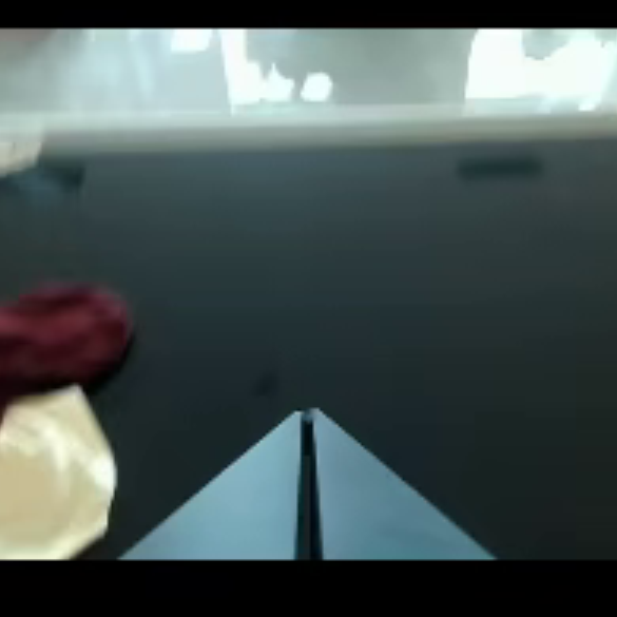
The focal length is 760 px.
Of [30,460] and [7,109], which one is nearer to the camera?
[30,460]

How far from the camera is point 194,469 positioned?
28.89 inches

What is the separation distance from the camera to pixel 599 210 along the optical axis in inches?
38.08

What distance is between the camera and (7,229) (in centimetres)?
96.6

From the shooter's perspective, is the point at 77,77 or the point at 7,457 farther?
the point at 77,77

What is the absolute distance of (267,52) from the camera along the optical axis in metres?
1.096

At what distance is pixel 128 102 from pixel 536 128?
0.589 meters

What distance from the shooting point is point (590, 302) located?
2.835 ft

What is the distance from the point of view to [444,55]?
1.098m

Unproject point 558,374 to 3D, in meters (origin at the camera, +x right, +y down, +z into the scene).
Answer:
(0.261, 0.070, 0.798)

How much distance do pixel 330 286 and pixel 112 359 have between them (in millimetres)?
261

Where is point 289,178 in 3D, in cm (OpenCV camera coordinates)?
(-2.6, -17.5, 102.3)

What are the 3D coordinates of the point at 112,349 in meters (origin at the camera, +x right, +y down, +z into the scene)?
(-0.211, 0.044, 0.814)

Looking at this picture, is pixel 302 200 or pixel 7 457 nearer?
pixel 7 457

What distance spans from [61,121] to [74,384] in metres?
0.482

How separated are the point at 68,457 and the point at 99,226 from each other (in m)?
0.347

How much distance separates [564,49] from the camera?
1100 mm

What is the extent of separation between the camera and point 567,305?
86.0cm

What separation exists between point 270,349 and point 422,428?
0.185 m

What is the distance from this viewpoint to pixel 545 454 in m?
0.737

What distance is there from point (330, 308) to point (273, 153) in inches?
11.82
